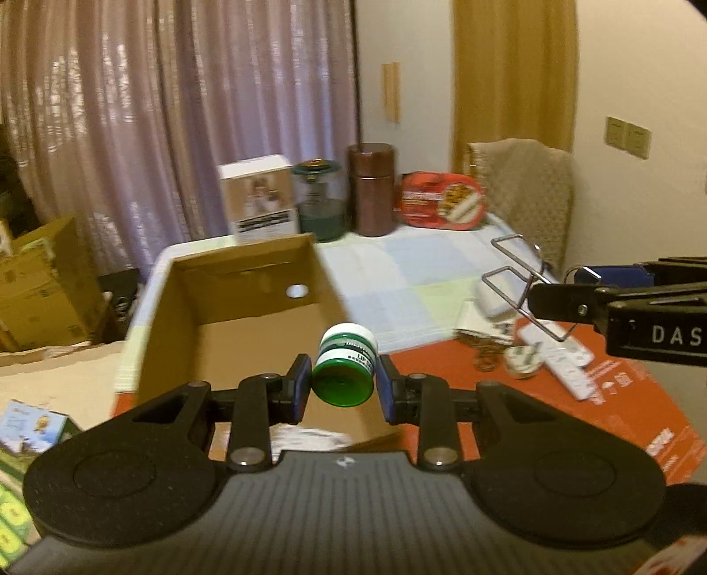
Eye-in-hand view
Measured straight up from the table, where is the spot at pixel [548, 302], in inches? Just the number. 9.4
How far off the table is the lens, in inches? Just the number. 13.3
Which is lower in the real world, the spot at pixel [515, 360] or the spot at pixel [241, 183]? spot at pixel [515, 360]
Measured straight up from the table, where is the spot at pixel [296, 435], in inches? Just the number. 0.9
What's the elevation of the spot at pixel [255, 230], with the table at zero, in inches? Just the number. 2.5
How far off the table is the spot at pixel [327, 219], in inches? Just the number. 2.1
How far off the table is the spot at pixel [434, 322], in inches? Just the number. 0.0
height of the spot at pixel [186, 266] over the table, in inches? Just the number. 4.5
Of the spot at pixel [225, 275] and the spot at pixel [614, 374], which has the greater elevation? spot at pixel [225, 275]
